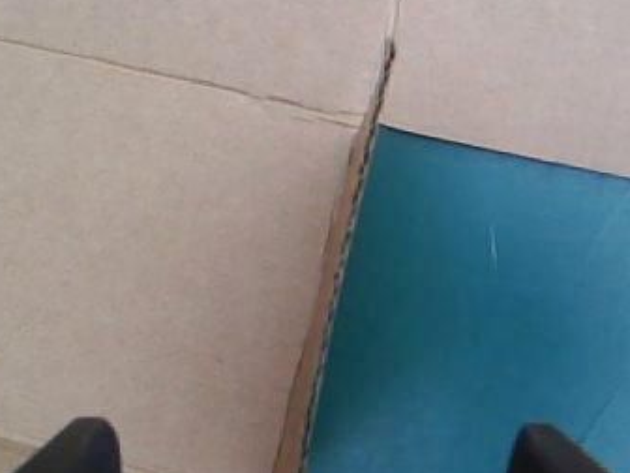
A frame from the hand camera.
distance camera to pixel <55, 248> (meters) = 0.25
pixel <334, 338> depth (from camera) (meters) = 0.24
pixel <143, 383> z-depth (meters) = 0.25
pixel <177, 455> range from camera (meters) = 0.25
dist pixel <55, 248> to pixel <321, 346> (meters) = 0.08
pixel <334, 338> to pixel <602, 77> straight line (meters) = 0.09
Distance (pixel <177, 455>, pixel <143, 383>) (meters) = 0.02
